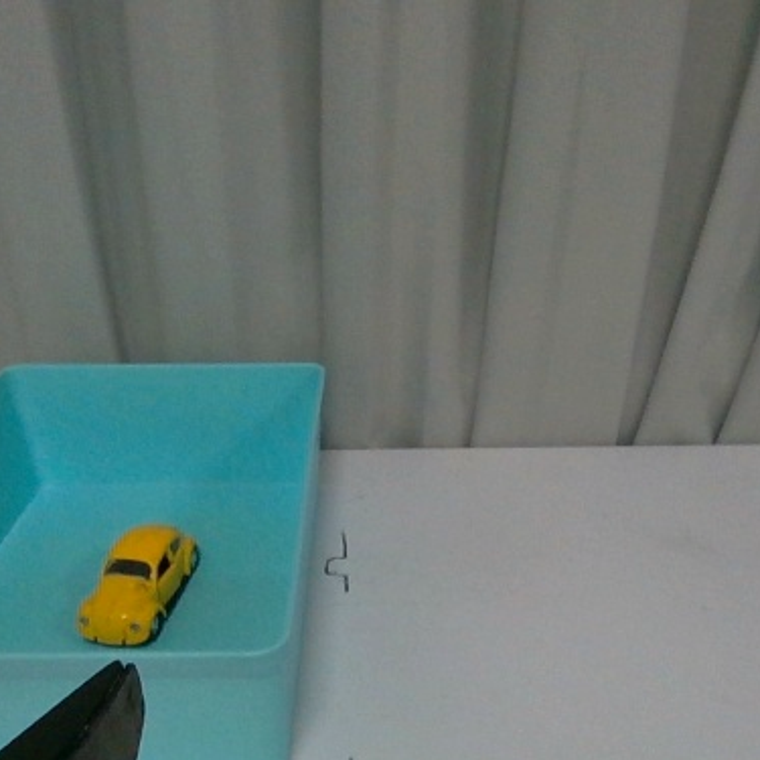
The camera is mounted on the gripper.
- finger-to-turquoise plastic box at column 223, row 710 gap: 259 mm
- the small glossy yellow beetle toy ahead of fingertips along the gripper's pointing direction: 295 mm
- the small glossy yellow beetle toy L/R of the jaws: Left
